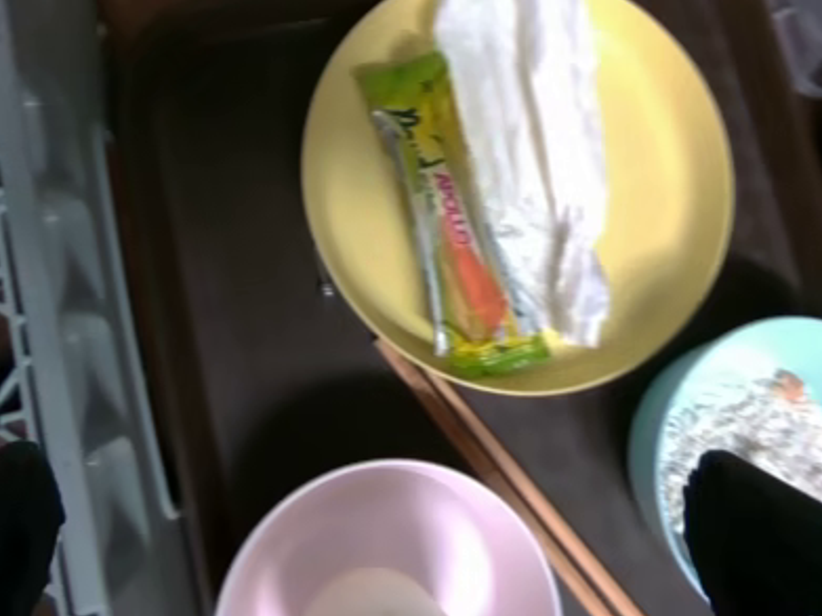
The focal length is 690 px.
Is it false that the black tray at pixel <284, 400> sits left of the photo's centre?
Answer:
No.
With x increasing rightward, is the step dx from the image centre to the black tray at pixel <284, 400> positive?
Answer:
No.
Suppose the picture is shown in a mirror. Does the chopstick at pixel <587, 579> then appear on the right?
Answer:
No.
